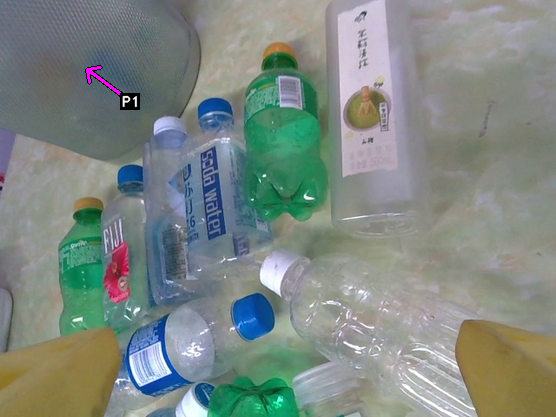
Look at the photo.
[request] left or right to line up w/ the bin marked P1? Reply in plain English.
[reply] Confirmed: left.
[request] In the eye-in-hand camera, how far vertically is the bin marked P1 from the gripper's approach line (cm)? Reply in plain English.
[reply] Approximately 6.0 centimeters up.
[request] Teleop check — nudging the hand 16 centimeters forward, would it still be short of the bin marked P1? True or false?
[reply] true
